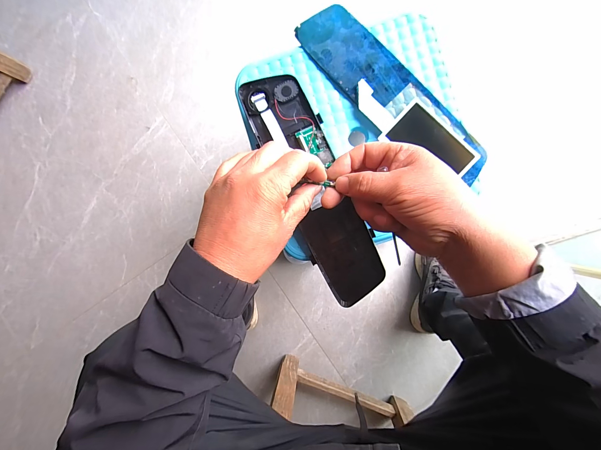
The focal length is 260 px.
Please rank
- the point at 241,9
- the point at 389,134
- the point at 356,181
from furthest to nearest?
the point at 241,9
the point at 389,134
the point at 356,181

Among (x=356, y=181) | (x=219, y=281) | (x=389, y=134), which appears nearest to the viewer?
(x=219, y=281)

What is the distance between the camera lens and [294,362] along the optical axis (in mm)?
766

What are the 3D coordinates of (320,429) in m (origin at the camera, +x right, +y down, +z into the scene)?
(0.033, 0.333, 0.430)

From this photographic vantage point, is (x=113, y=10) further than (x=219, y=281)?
Yes

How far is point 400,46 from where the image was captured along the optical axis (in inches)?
12.71

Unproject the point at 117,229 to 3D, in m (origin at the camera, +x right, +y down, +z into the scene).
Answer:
(-0.573, 0.014, 0.828)

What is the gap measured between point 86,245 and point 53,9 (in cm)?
71.1

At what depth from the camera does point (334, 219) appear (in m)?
0.33

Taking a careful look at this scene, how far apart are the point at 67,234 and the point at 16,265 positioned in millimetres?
200

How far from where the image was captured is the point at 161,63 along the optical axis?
788 millimetres

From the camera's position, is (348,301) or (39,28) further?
(39,28)

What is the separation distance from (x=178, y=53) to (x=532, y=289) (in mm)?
975

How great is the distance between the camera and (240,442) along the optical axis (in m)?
0.32

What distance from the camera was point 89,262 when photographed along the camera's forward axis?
2.770 feet

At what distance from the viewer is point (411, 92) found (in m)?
0.32

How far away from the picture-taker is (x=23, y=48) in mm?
802

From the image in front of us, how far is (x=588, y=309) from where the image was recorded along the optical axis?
199mm

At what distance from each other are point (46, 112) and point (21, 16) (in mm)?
288

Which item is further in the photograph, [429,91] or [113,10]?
[113,10]

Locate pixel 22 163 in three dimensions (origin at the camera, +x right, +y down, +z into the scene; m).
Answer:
(-0.871, -0.192, 0.829)

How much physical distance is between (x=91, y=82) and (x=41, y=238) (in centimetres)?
51.4

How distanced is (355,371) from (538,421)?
626 millimetres
